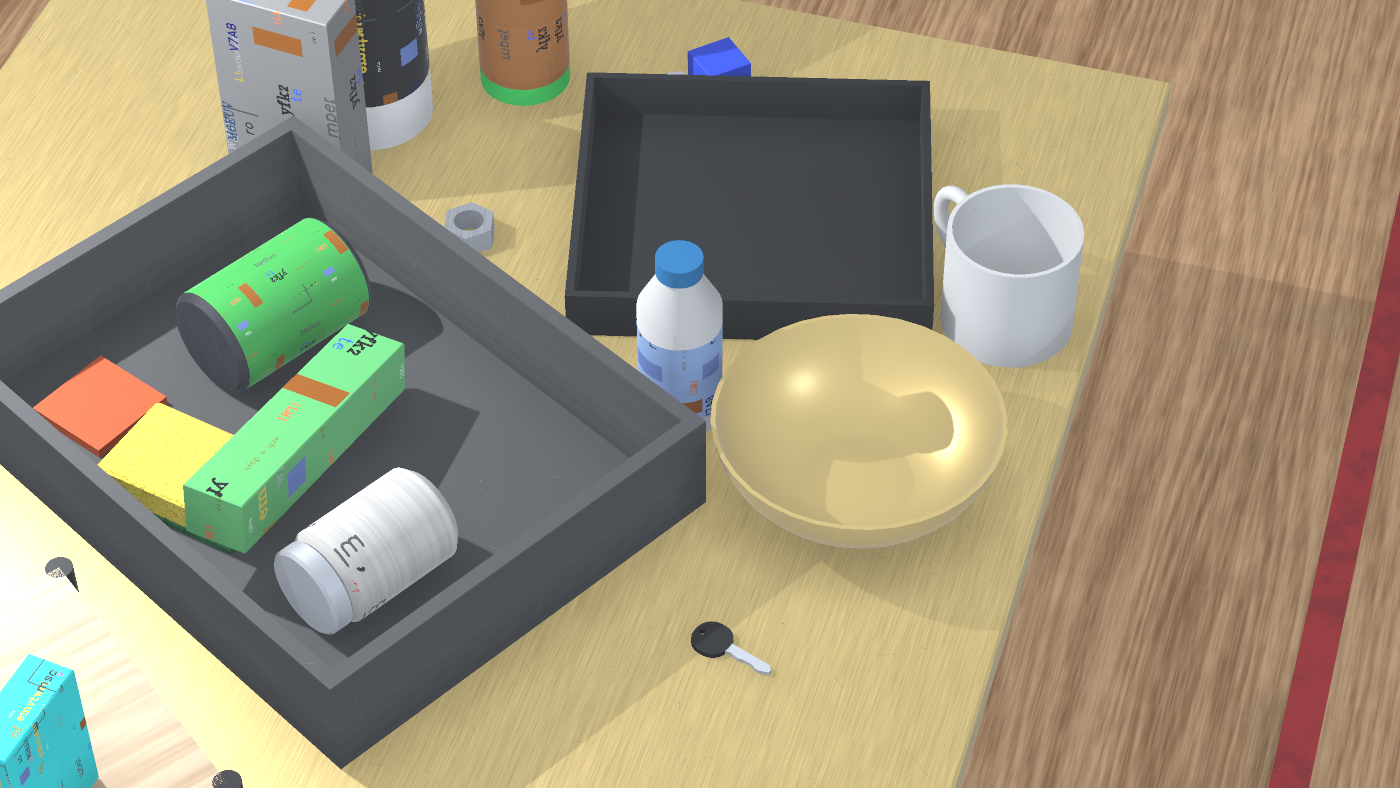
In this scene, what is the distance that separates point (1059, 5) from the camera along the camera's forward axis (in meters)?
3.334

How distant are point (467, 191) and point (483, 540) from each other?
327mm

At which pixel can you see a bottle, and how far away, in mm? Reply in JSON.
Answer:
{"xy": [681, 328], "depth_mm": 1920}

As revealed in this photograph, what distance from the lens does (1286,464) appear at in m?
2.867

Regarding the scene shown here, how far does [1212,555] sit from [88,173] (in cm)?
113.0

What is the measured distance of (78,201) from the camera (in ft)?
7.045

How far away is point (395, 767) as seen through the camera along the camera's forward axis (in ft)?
5.931

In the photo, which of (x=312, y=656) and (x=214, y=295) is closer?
(x=312, y=656)

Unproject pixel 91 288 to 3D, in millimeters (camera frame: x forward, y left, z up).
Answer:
(2025, 400, 69)

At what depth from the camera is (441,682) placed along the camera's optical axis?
6.026 ft

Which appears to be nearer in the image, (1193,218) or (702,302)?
(702,302)

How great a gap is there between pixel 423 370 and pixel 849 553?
0.317m

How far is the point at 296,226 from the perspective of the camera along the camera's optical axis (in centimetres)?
202.5

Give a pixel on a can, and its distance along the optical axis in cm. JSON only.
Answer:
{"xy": [273, 304], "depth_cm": 197.9}

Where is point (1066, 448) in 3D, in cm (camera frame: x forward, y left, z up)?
(288.1, -34.3, -5.1)

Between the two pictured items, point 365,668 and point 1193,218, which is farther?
point 1193,218

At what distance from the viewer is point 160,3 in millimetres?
2298

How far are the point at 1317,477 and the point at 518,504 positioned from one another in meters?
1.139

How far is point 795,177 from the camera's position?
2159 millimetres
